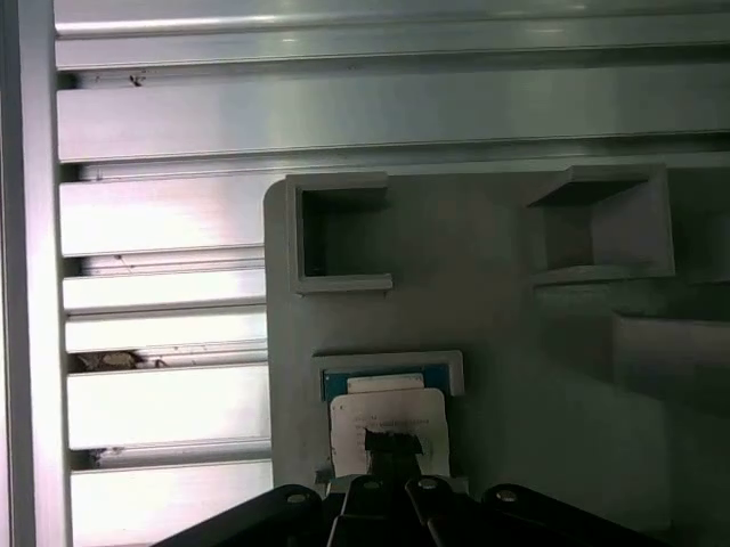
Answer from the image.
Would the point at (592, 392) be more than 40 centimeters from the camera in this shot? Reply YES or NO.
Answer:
NO
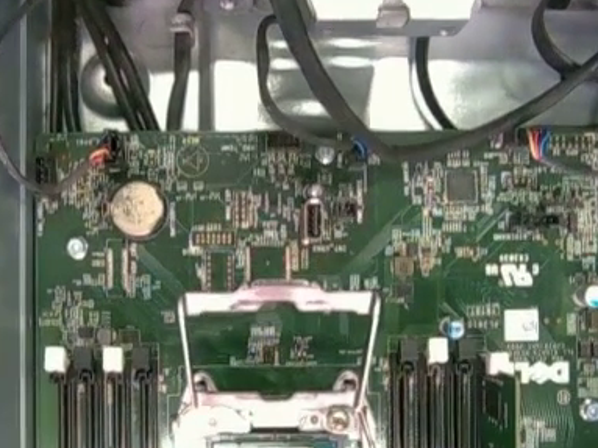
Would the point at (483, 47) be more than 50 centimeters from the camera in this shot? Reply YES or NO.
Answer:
NO
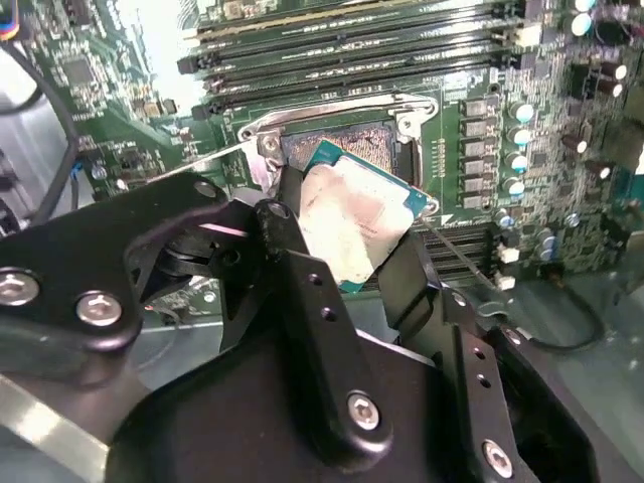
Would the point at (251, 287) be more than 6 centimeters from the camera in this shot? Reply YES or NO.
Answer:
YES
